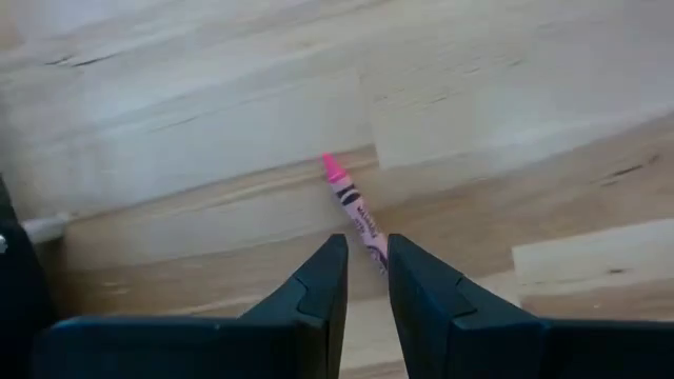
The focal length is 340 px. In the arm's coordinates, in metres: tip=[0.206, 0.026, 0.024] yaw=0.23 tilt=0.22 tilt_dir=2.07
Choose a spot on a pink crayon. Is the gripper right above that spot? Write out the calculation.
Pink crayon: at (375, 240)
Where the gripper would land: (368, 225)
Gap right in the image ≈ 0.003 m
Gap up in the image ≈ -0.006 m
Image right, in the arm's axes = (cos(yaw), sin(yaw)) = (cos(0.23), sin(0.23)) = (0.974, 0.228)
Image up, in the arm's axes = (-sin(yaw), cos(yaw)) = (-0.228, 0.974)
Move = gap right · image right + gap up · image up = 0.003 · (0.974, 0.228) + (-0.006) · (-0.228, 0.974) = (0.004, -0.005) m
Target = tip + move = (0.206, 0.026) + (0.004, -0.005) = (0.210, 0.021) m
Distance to move = √(0.004² + (-0.005)²) = 0.006 m
Lined up (within 0.02 m)? 0.006 < 0.02, so yes
